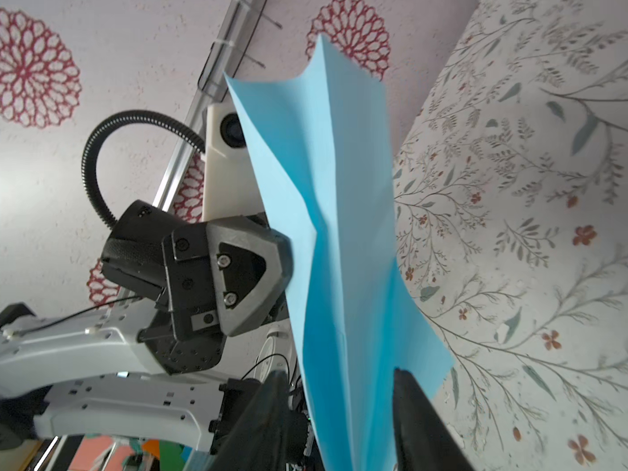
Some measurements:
Q: Please tell me the depth of the spot at pixel <558, 93> as seen from the camera.
A) 0.153 m B) 0.274 m C) 0.085 m
A: B
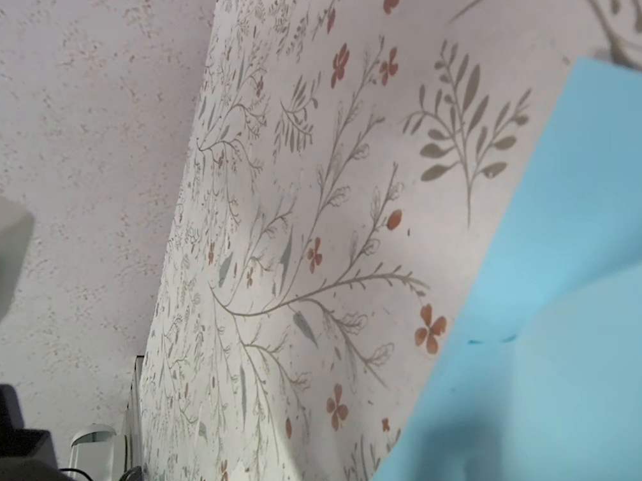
Q: Please tell me the depth of the spot at pixel <131, 423> as seen from the camera.
A) 0.285 m B) 0.612 m
A: B
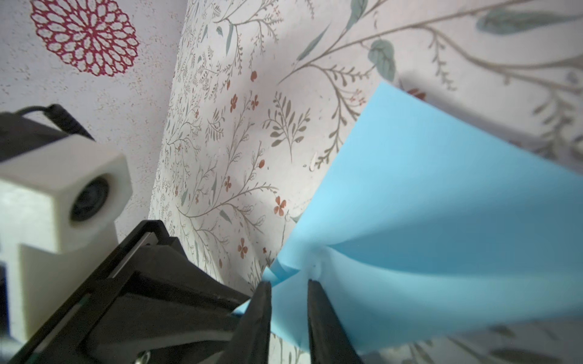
Q: Please tell me the depth of the spot at pixel <321, 186> as seen from the camera.
A) 0.203 m B) 0.058 m C) 0.031 m D) 0.109 m
A: D
